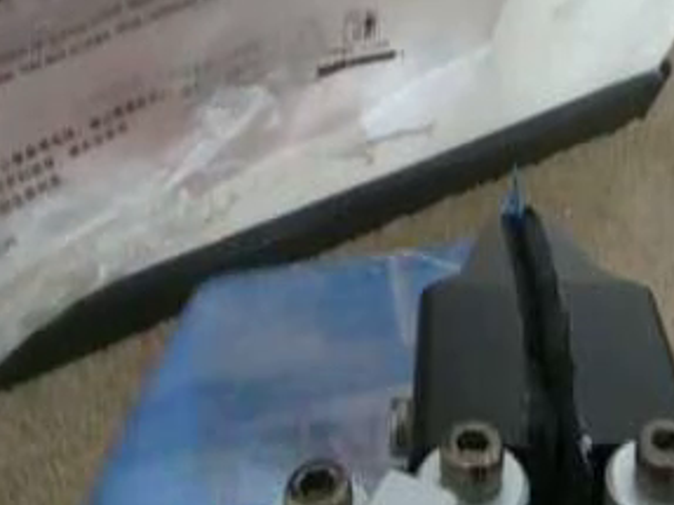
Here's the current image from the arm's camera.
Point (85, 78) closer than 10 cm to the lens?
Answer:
no
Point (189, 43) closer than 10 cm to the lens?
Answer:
no
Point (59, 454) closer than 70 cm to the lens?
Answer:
yes
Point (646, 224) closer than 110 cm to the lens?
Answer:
yes
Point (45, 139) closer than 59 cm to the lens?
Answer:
yes
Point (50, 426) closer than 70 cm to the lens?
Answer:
yes
